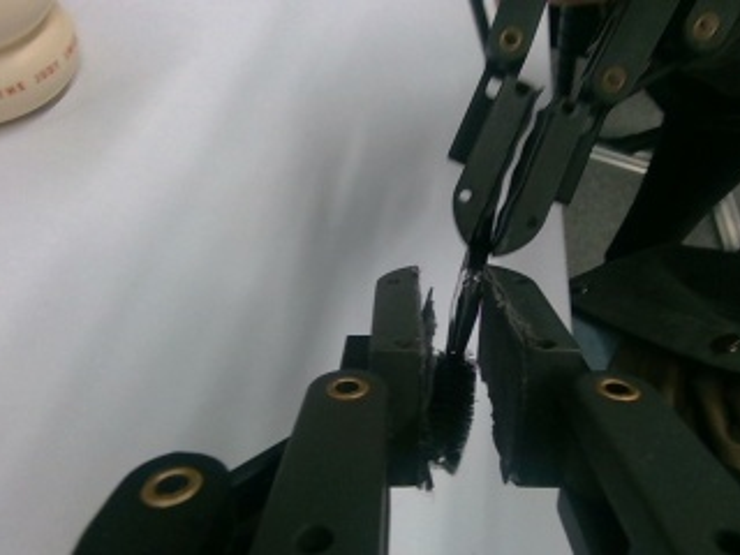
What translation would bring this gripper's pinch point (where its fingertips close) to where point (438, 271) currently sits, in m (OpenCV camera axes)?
(0.014, -0.009, 0.123)

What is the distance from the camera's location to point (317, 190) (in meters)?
0.249

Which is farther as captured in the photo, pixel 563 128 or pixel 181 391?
pixel 181 391

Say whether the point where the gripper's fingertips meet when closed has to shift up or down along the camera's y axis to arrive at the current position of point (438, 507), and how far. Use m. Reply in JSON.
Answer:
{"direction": "down", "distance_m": 0.076}

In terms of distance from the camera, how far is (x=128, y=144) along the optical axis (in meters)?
0.244

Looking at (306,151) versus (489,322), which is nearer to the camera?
(489,322)

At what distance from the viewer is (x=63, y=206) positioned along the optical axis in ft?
0.722

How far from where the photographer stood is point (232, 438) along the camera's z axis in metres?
0.180

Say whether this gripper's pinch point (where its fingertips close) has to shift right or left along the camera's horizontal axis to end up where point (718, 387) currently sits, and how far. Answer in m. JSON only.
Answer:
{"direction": "right", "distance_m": 0.184}

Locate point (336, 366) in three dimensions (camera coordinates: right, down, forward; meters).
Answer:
(-0.013, 0.035, 0.201)

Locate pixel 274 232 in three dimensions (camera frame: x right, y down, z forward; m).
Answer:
(-0.043, -0.020, 0.231)

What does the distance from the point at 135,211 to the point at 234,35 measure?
141mm

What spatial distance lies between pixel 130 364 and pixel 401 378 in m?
0.145

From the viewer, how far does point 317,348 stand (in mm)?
204

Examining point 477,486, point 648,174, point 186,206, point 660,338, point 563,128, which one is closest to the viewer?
point 563,128

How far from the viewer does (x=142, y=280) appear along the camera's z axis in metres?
0.207

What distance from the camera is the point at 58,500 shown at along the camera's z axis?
162 mm

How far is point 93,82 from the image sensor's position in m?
0.263

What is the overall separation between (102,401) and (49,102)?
0.157 metres

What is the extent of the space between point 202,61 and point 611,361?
12.28 inches

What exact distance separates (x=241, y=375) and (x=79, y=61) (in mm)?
197

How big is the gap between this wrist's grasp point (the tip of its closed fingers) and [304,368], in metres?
0.101

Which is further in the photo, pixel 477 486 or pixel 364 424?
pixel 477 486

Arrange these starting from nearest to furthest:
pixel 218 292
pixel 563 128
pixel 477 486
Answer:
pixel 563 128 < pixel 477 486 < pixel 218 292

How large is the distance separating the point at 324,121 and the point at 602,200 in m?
1.069

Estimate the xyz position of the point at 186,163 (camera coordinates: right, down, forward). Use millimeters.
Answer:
(-87, -54, 244)

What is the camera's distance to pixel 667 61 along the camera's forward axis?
11.6cm
